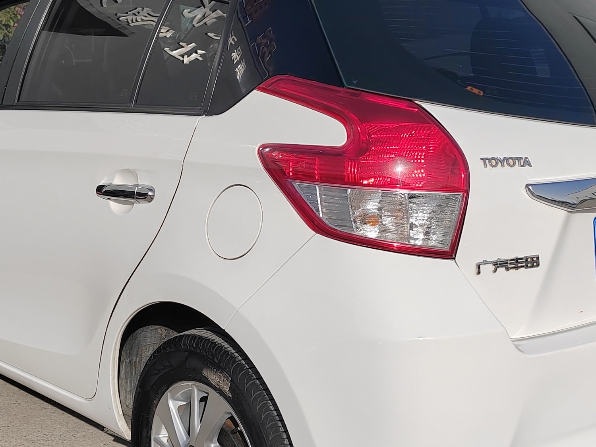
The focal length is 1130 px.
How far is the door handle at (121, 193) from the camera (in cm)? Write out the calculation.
Endpoints: (95, 192), (154, 194)
Physical span ≈ 13.3 cm
Apparent span = √((154 − 95)² + (194 − 192)²) = 59 px
Distance = focal length × physical span ÷ apparent span = 1130 × 13.3 ÷ 59 = 254.7 cm
